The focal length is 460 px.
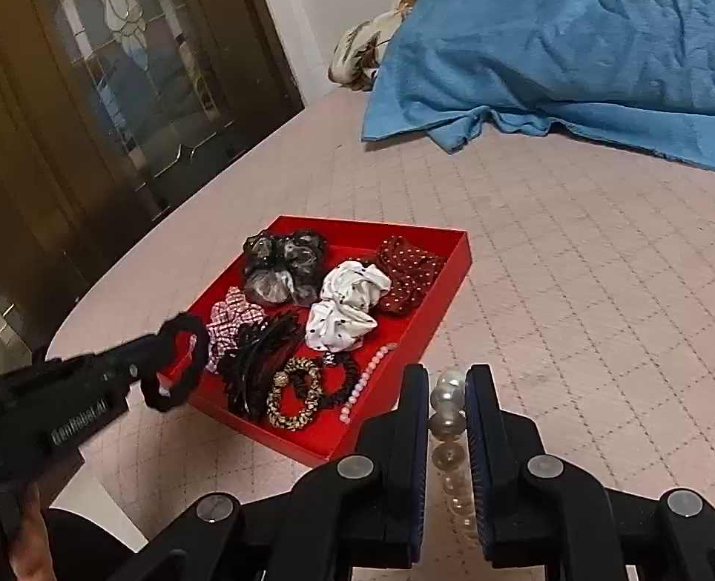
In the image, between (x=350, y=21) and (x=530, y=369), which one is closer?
(x=530, y=369)

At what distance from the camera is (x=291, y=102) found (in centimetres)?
130.4

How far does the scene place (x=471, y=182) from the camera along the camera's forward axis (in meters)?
0.52

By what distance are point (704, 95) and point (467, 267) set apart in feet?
1.23

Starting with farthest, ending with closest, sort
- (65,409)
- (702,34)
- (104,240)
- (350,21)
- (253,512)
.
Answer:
(350,21) > (104,240) > (702,34) > (65,409) > (253,512)

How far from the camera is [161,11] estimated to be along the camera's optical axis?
3.079ft

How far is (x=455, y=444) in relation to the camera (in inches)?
4.62

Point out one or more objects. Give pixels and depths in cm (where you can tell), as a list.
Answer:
- red tray (448, 292): 38.0 cm
- pearl bead bracelet (448, 415)
- beaded bracelet (296, 392)
- blue sheet (707, 29): 34.0 cm

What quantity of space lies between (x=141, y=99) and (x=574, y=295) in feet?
3.58

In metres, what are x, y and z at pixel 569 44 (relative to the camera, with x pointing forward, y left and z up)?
(0.476, -0.263, 0.318)

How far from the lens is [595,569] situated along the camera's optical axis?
45 millimetres

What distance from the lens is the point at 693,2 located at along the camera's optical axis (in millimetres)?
338

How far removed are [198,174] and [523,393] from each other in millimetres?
1097

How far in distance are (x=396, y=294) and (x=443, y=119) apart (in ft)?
1.17

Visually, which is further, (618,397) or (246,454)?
(246,454)

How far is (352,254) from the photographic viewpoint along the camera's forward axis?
1.571 ft

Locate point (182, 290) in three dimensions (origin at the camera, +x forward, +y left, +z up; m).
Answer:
(0.557, 0.227, -0.003)

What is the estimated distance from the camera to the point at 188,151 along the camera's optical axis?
1.13 metres
